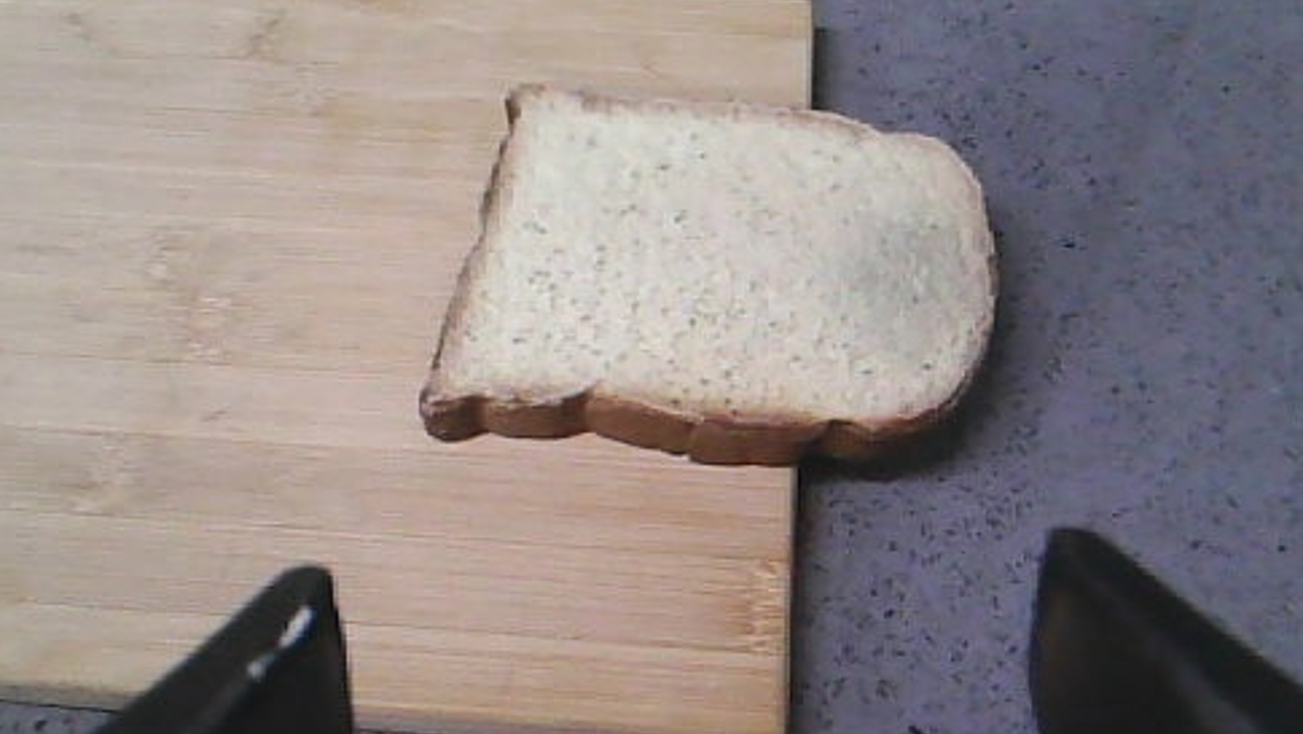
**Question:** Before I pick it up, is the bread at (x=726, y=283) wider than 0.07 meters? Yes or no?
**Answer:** Yes

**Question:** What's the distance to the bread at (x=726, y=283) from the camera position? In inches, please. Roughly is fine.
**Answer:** About 13 inches

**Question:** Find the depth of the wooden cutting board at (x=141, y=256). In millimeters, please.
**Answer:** About 369 millimeters

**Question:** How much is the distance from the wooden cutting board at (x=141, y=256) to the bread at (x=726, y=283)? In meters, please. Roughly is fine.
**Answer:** About 0.16 meters

